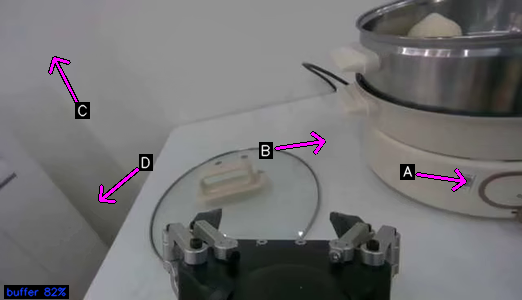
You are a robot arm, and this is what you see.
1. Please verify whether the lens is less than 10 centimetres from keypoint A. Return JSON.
{"answer": false}
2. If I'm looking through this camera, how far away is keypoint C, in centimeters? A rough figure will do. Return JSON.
{"answer_cm": 63}
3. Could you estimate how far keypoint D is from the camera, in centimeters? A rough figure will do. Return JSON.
{"answer_cm": 88}
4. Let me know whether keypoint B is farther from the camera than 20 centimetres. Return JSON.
{"answer": true}
